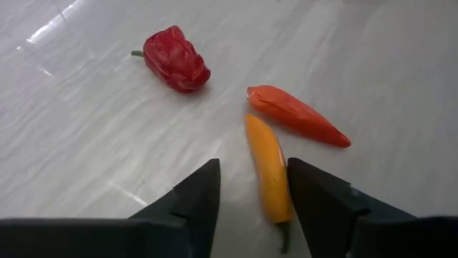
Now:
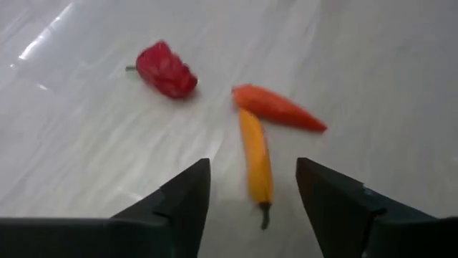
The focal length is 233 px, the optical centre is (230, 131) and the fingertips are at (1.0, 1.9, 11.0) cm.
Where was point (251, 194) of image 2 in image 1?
[265, 211]
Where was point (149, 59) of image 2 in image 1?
[159, 44]
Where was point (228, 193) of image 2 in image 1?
[235, 205]
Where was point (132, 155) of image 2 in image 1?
[127, 151]
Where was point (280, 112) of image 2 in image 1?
[300, 119]
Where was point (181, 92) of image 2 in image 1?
[190, 86]
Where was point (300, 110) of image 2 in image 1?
[322, 119]
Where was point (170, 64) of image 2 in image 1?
[182, 51]
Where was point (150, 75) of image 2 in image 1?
[158, 63]
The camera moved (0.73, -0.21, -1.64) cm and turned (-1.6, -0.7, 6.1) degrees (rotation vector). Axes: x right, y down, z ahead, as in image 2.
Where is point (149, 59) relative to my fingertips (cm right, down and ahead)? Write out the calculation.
Match in image 1: (159, 44)
Lens distortion: small
With the camera's turn undone = (159, 44) rotated by (1.6, 0.7, -6.1) degrees = (152, 45)
Shift in y = 45 - 59 = -14 px
Pixels from centre = 45 - 131 = -86 px
Depth = (focal length * move down - pixels from centre * move ahead) / shift = (233 * (-0.21) - (-86) * (-1.64)) / (-14) = (-48.93 - 141.04) / (-14) = -189.97 / (-14) = 13.6 cm
Right of the camera = (x - centre x) * depth / focal length = (149 - 230) * 13.6 / 233 = -4.7 cm
Down from the camera = (y - centre y) * depth / focal length = (59 - 131) * 13.6 / 233 = -4.2 cm
From the fingertips = (right, down, depth) - fingertips = (-4.7, -4.2, 13.6) - (1.0, 1.9, 11.0) = (-5.7, -6.1, 2.6) cm
Between the fingers? no
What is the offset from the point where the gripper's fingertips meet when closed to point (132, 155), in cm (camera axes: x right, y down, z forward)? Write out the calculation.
Match in image 1: (127, 151)
Lens distortion: small
With the camera's turn undone = (127, 151) rotated by (1.6, 0.7, -6.1) degrees = (133, 155)
Shift in x = 133 - 132 = 1 px, too small to triangulate
Depth ≈ 13.6 cm
Right of the camera = (x - centre x) * depth / focal length = (132 - 230) * 13.6 / 233 = -5.7 cm
Down from the camera = (y - centre y) * depth / focal length = (155 - 131) * 13.6 / 233 = 1.4 cm
From the fingertips = (right, down, depth) - fingertips = (-5.7, 1.4, 13.6) - (1.0, 1.9, 11.0) = (-6.7, -0.5, 2.6) cm
Between the fingers? no
